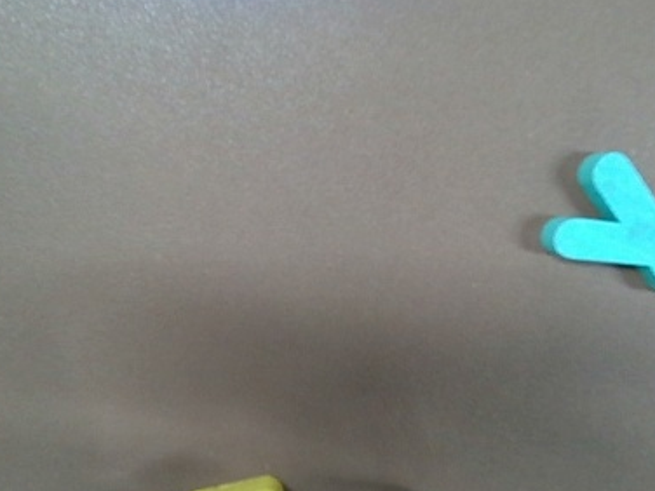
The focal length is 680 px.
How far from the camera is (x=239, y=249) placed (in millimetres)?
146

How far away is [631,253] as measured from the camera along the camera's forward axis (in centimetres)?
14.1

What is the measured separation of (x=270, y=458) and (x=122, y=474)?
1.35 inches

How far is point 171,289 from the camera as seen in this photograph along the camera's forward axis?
0.146m

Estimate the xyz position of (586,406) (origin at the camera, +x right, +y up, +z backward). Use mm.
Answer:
(59, -37, -152)

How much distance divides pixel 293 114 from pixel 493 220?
4.9 cm

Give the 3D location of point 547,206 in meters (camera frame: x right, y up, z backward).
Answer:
(0.048, 0.008, -0.147)

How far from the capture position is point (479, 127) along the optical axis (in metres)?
0.145

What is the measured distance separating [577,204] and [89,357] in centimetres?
11.2

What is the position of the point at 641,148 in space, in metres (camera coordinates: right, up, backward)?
(0.067, 0.021, -0.147)

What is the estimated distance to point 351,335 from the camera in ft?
0.487

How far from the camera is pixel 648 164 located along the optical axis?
14.7 centimetres

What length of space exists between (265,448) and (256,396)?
0.013 metres

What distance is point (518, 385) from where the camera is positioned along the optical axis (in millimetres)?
151

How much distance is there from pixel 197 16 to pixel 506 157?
71 mm

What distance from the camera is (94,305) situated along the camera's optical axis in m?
0.146

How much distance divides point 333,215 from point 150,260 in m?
0.041

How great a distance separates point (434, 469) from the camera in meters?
0.152
